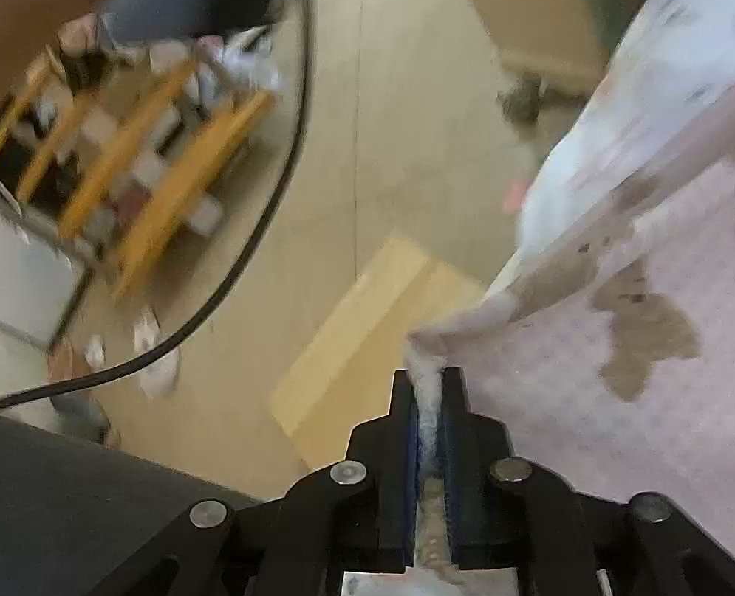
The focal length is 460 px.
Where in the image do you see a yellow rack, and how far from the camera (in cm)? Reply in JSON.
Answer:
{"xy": [148, 154], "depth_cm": 127.5}

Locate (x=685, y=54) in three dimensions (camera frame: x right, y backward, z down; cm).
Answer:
(18.8, -19.6, -14.7)

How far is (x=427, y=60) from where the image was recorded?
1118 mm

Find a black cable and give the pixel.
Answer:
[243,260]

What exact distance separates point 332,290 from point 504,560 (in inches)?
35.76

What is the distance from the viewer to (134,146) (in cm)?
120.7

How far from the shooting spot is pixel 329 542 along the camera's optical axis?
0.218 feet

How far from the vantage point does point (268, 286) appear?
1.091 m

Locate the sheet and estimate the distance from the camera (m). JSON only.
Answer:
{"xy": [702, 21], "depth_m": 0.190}

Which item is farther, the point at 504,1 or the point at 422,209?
the point at 422,209

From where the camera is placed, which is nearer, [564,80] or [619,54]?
[619,54]

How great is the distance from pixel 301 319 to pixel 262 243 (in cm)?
29.1

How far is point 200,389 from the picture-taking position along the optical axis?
1097mm

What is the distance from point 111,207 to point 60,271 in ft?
1.479

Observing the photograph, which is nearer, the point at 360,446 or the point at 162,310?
the point at 360,446

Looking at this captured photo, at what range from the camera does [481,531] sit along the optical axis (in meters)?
0.070

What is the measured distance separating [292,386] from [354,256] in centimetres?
34.5

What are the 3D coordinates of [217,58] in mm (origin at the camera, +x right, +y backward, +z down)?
(-453, -1135, -673)

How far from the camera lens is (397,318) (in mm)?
664

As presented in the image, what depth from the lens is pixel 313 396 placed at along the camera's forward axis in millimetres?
702
